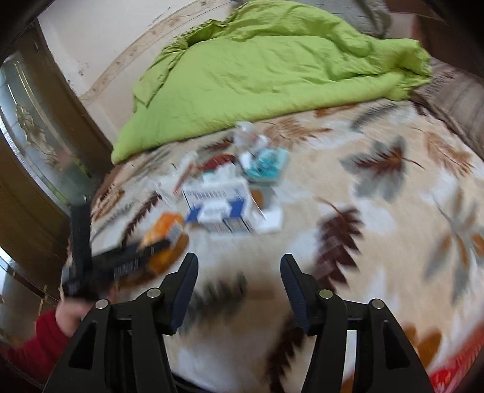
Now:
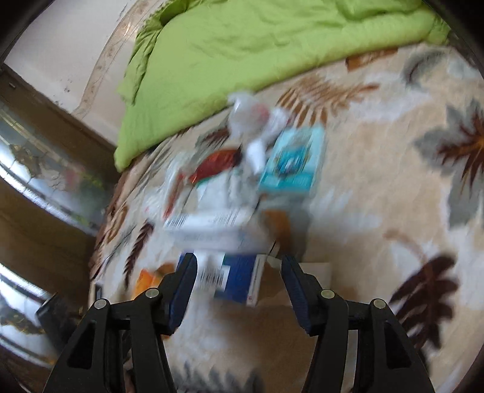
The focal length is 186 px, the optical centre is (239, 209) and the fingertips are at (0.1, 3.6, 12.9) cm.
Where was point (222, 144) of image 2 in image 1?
[221, 152]
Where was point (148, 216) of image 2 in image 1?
[160, 189]
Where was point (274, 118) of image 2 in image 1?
[261, 140]
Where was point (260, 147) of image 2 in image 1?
[249, 156]
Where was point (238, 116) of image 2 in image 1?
[241, 134]
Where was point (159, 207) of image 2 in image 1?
[171, 182]
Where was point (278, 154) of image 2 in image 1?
[259, 160]
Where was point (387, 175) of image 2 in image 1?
[321, 174]
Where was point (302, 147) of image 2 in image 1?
[274, 157]
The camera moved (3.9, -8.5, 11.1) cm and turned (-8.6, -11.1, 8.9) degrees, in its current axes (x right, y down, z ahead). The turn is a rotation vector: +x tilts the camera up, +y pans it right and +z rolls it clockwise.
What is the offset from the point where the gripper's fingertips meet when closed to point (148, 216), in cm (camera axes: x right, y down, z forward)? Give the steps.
In image 1: (160, 189)
Lens distortion: small
With the camera's turn undone = (160, 189) rotated by (8.6, 11.1, -8.9) degrees = (194, 172)
Parallax in x = 194 - 148 = 46 px
Pixels from centre = 194 - 239 = -45 px
Depth = (focal length * move right - pixels from centre * move ahead) / parallax = (186 * 3.9 - (-45) * 11.1) / 46 = (725.4 - (-499.5)) / 46 = 1224.9 / 46 = 26.6 cm
Right of the camera: about -14.1 cm
Down from the camera: about 1.2 cm
From the fingertips = (right, down, depth) - fingertips = (-14.1, 1.2, 26.6) - (0.1, 3.6, 12.9) = (-14.2, -2.4, 13.7) cm
If I closed now, would that point be between the fingertips? no
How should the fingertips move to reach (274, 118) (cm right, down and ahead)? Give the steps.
In image 1: (261, 140)
Lens distortion: too large to triangulate
Depth: about 18.3 cm
Right of the camera: about 3.8 cm
Down from the camera: about -9.8 cm
From the fingertips = (right, down, depth) - fingertips = (3.8, -9.8, 18.3) - (0.1, 3.6, 12.9) = (3.7, -13.4, 5.4) cm
If I closed now, would that point be between the fingertips? no
